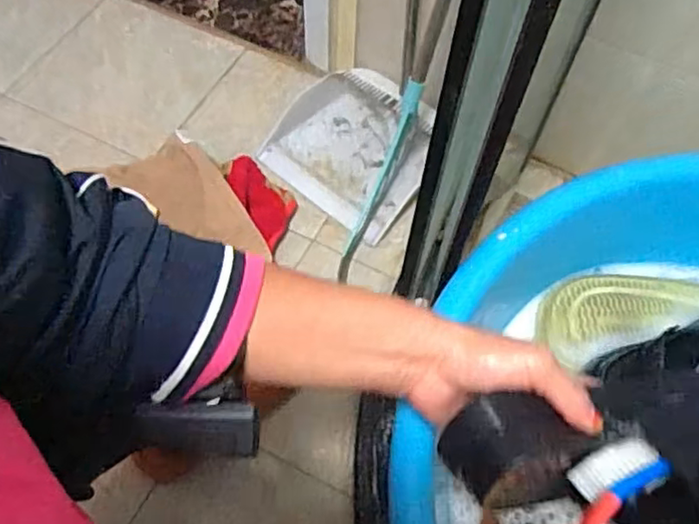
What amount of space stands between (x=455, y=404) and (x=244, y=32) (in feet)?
3.262

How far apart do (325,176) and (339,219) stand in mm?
79

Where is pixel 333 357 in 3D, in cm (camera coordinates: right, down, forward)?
(-0.9, 5.6, 37.6)

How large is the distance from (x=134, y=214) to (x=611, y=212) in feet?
1.433

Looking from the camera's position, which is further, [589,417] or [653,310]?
[653,310]

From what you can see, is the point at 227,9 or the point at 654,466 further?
the point at 227,9

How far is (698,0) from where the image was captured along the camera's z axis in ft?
2.398

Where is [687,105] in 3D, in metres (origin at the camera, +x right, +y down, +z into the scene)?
(0.446, -0.208, 0.844)

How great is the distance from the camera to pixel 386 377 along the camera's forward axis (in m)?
0.385

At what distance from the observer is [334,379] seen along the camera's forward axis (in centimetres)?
38.2

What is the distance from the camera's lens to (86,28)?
47.14 inches

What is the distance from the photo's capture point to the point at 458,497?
1.781 feet

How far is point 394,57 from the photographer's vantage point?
1073 millimetres

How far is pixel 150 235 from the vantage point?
0.356 meters

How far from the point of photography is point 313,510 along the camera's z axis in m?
0.800

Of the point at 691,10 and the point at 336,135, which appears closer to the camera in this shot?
the point at 691,10

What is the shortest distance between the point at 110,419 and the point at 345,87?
826 millimetres

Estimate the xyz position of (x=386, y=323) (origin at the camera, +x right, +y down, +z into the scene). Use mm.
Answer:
(22, 37, 380)

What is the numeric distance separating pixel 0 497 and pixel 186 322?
0.146m

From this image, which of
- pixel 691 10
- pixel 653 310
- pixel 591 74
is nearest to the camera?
pixel 653 310

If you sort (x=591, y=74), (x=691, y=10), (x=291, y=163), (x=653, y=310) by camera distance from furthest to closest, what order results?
(x=291, y=163) > (x=591, y=74) > (x=691, y=10) > (x=653, y=310)

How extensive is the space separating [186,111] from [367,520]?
76.2 cm

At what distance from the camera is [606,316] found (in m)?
0.609
